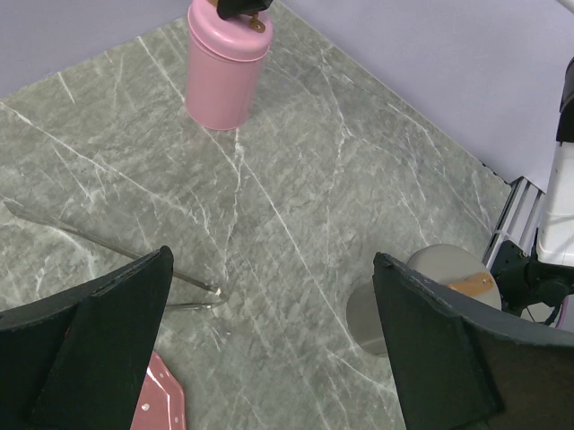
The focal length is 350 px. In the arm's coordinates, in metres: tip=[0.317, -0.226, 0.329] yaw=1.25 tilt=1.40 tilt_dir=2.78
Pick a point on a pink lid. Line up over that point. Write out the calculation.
Pink lid: pixel (230, 38)
Spot straight below the gripper: (207, 357)
Error right in the image ≈ -0.032 m, ignoring height (the point only appears right of the landing spot because of the viewpoint)
Error up in the image ≈ 0.339 m
Image right, in the arm's axes = (cos(yaw), sin(yaw)) = (cos(1.25), sin(1.25)) = (0.315, 0.949)
Image up, in the arm's axes = (-sin(yaw), cos(yaw)) = (-0.949, 0.315)
Move = error right × image right + error up × image up = -0.032 × (0.315, 0.949) + 0.339 × (-0.949, 0.315) = (-0.332, 0.076) m
Target = tip + move = (0.317, -0.226) + (-0.332, 0.076) = (-0.015, -0.150) m
Distance to move = √((-0.332)² + 0.076²) = 0.341 m
Lined up already (within 0.02 m)? 0.341 ≥ 0.02, so no
